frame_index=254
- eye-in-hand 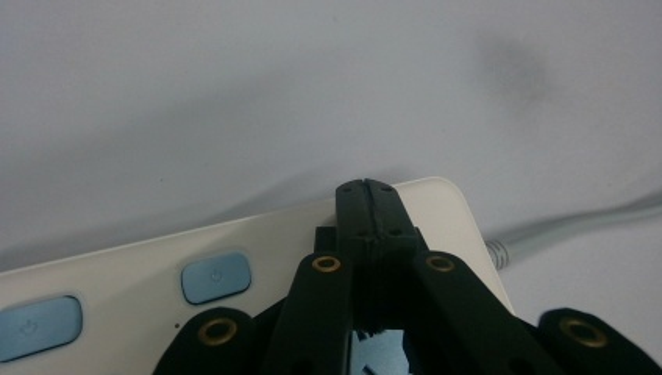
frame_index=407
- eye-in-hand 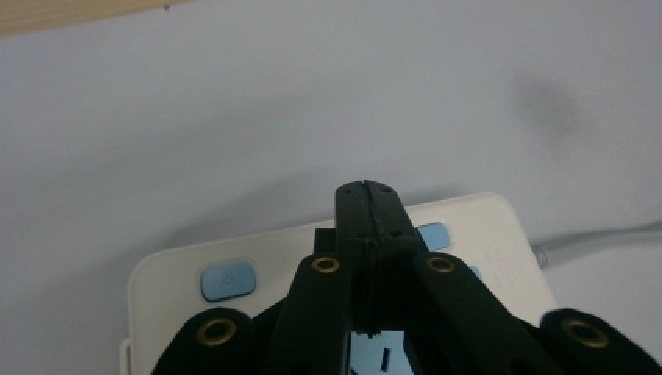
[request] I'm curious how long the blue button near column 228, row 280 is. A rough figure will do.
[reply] 19 mm
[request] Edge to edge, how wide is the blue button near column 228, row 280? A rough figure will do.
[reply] 12 mm
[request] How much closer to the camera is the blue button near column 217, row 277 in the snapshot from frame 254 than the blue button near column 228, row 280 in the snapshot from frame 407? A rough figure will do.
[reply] 24 mm
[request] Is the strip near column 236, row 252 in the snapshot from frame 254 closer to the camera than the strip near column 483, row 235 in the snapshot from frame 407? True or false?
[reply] True
